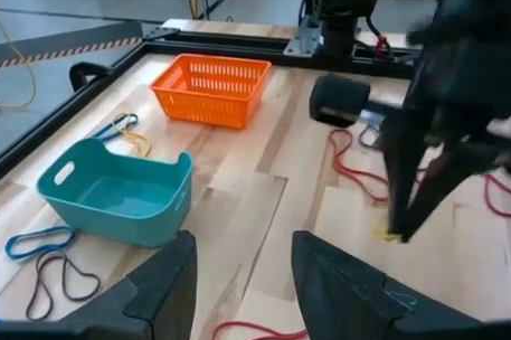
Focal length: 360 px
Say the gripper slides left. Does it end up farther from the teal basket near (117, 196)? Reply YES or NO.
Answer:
NO
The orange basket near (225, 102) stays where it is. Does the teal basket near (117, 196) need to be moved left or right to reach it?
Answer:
right
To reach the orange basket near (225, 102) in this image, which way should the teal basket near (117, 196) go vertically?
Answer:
up
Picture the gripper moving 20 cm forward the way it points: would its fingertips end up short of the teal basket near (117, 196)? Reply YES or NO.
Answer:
YES
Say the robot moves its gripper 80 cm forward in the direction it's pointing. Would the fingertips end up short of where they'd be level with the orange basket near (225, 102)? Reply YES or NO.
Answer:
NO
